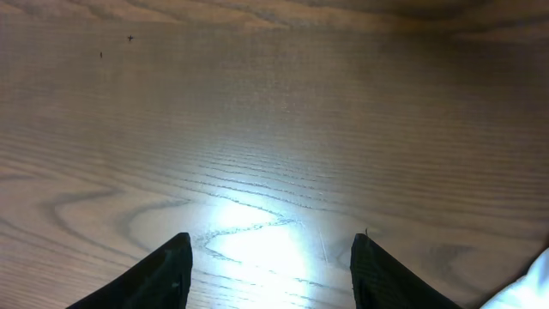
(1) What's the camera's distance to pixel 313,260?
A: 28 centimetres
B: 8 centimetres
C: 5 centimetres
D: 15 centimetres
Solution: A
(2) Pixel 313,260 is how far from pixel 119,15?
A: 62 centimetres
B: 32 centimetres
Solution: B
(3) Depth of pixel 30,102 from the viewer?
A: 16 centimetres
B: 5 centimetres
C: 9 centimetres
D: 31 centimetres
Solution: D
